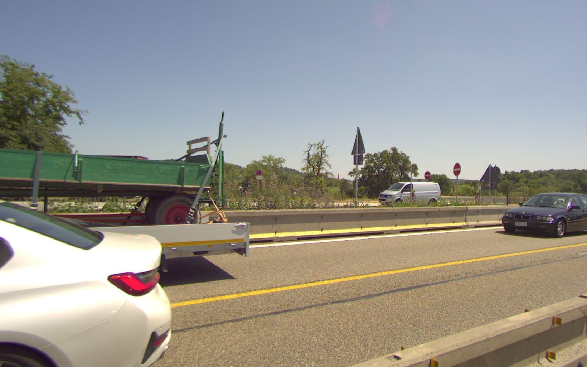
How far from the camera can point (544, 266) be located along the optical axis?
6.70m

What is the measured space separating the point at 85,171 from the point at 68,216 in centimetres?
298

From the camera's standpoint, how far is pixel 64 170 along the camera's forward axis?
4637 millimetres

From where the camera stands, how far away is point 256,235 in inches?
227

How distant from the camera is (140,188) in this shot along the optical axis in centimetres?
554

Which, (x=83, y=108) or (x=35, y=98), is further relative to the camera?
(x=83, y=108)

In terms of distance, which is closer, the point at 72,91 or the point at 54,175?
the point at 54,175

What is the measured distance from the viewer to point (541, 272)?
632 centimetres

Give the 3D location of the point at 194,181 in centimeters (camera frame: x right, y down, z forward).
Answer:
(-156, -3, 553)

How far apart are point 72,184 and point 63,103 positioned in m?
46.6

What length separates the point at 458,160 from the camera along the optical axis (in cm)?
2010

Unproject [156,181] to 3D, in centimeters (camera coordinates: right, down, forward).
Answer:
(-205, -3, 524)

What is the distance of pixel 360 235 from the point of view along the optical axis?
10398 mm

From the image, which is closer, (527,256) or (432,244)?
(527,256)

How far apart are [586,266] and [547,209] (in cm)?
555

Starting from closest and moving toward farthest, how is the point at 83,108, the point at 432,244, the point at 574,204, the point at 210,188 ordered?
the point at 210,188 < the point at 432,244 < the point at 574,204 < the point at 83,108

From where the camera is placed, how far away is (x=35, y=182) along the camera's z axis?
15.9 ft

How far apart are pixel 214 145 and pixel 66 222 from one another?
162 inches

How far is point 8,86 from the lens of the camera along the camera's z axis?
33.7m

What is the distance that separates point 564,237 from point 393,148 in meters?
64.1

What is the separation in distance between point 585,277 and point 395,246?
3.59m

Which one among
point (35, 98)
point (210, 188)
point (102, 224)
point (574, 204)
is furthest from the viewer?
point (35, 98)

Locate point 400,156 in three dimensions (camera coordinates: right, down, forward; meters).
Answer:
(22.51, -5.44, 74.18)
